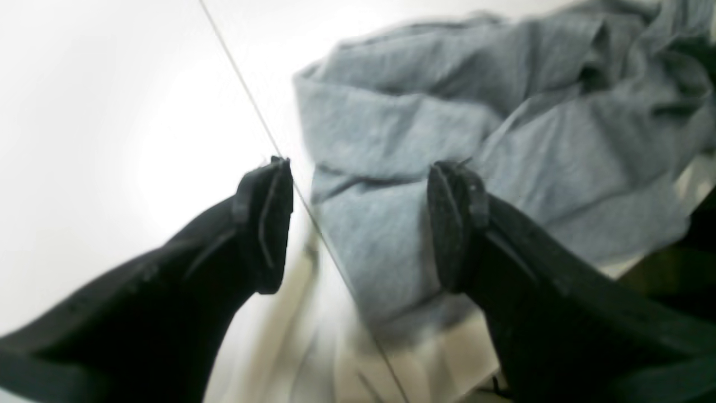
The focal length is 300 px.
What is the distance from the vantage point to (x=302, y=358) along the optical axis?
7.00 inches

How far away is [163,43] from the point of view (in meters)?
0.180

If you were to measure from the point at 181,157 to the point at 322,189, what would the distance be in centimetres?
8.3

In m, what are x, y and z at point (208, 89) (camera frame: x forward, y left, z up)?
(0.181, 0.093, 0.069)

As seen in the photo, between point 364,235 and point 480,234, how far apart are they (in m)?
0.107

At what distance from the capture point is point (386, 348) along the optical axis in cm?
19.0

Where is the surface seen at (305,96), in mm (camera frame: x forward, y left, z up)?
(182, 35, 65)

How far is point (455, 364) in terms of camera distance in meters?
0.196

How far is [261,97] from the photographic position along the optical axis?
0.611 ft

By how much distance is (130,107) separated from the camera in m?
0.172

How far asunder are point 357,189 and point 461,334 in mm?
117

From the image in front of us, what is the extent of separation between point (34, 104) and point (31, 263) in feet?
0.283

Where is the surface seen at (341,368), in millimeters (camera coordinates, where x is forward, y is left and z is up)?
(183, 14, -99)

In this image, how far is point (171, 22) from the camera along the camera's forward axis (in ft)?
0.599

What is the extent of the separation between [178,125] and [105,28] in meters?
0.072

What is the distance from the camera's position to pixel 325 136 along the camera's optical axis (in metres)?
0.178

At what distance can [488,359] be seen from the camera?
0.660 ft

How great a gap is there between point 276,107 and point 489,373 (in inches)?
8.69
